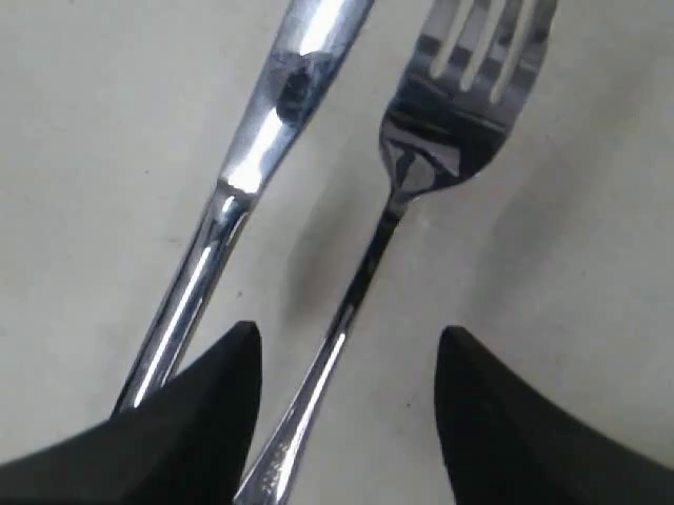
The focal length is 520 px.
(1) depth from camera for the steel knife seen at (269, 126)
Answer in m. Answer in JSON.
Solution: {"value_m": 0.127}
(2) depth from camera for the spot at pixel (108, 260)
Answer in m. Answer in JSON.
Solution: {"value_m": 0.142}
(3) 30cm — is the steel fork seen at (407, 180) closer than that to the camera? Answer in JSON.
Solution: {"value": true}
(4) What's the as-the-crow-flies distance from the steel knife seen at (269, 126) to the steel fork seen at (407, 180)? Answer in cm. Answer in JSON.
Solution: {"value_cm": 3.6}
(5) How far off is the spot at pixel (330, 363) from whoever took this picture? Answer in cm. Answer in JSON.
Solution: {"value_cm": 14.4}
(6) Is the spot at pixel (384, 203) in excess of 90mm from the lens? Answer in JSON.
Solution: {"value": true}
